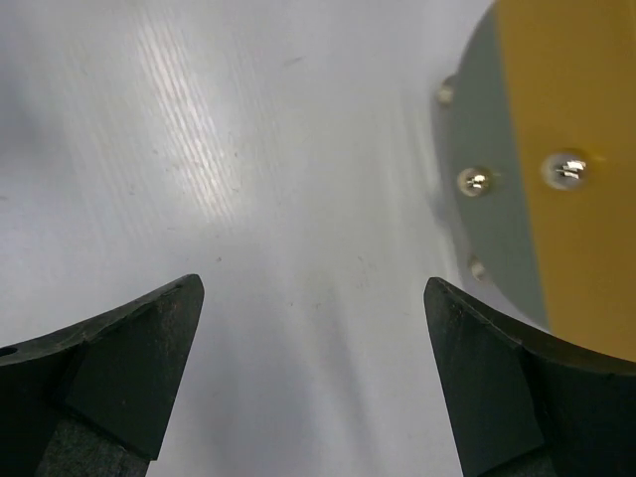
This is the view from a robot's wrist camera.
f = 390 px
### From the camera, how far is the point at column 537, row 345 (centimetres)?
about 8.2 cm

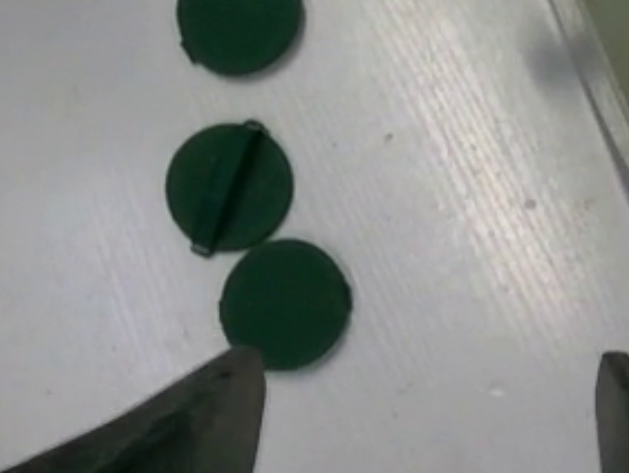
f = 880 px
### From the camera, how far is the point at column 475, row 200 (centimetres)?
about 33.9 cm

